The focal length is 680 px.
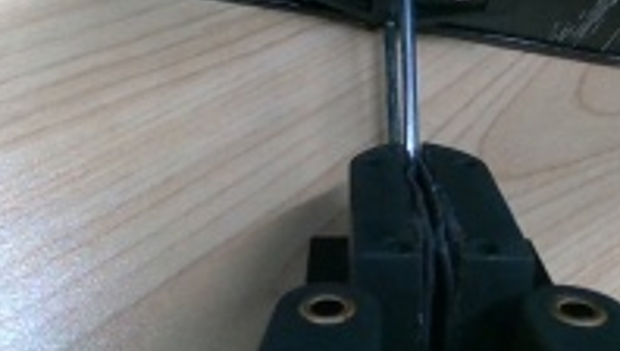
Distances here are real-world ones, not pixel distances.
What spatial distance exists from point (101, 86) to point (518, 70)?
0.084 metres

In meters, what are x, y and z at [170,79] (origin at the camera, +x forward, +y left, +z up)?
(0.131, 0.026, 0.018)

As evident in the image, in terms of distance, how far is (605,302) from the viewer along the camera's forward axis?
0.070 metres

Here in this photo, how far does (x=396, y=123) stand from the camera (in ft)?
0.343

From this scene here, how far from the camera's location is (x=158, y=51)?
0.441ft

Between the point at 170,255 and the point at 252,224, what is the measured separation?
0.014 m

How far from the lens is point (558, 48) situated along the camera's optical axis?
142mm

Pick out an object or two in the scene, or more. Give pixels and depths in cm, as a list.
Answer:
- thin metal stem [399,70]: 10.3 cm

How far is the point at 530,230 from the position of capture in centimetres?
12.1

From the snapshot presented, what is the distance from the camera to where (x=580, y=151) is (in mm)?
131

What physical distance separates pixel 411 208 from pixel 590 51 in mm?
80

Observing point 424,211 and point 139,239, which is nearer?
point 424,211

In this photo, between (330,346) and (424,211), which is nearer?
(330,346)

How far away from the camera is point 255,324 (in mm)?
107

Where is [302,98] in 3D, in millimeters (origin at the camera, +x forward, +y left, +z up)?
(132, 1, 15)

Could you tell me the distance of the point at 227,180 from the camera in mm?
121

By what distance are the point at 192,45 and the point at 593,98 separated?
83 mm
